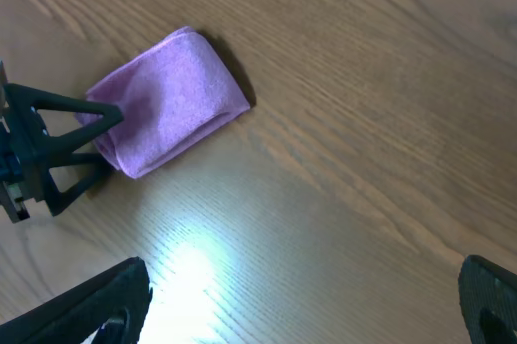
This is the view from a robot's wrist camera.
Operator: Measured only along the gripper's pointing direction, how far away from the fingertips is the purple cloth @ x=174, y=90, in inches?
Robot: 9.6
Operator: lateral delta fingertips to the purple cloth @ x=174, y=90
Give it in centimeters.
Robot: left: 12.4
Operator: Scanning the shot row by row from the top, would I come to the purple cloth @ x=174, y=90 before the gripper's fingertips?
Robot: yes
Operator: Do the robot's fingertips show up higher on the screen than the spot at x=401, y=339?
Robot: yes
